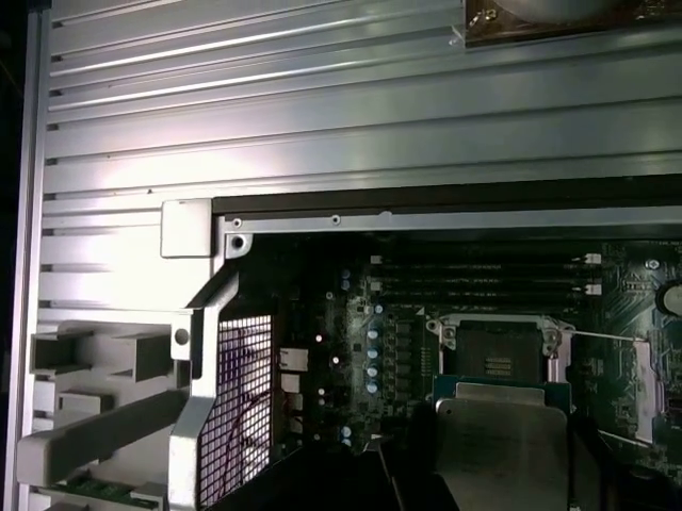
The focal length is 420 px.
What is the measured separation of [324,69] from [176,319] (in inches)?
9.72

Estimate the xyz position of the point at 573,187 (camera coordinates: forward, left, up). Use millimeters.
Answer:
(152, -85, 28)

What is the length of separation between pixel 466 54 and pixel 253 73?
18.2 cm

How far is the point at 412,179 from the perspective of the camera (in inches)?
12.85

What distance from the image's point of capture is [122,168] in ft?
1.344

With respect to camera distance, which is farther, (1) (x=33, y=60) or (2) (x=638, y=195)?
(1) (x=33, y=60)

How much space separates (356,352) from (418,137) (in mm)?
171

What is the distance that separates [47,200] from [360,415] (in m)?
0.389

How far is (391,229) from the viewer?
0.564ft

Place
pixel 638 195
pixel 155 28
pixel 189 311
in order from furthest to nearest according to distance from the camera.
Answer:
pixel 155 28 > pixel 189 311 > pixel 638 195

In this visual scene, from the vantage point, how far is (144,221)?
1.305 ft

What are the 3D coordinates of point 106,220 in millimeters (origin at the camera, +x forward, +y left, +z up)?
(412, 229, 42)

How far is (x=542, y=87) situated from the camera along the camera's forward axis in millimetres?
302

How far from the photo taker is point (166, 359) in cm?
37.2

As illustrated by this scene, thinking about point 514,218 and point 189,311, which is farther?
point 189,311

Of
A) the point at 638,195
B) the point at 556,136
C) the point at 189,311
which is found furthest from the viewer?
the point at 556,136

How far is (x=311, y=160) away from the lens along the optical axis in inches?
13.85

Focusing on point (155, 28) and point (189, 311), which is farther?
point (155, 28)

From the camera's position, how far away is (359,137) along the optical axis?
0.341 metres

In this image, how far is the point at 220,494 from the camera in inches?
8.60

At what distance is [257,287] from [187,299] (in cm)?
4.4

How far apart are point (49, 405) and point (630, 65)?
578 millimetres

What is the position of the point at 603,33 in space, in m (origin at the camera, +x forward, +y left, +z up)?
(0.292, -0.185, 0.161)
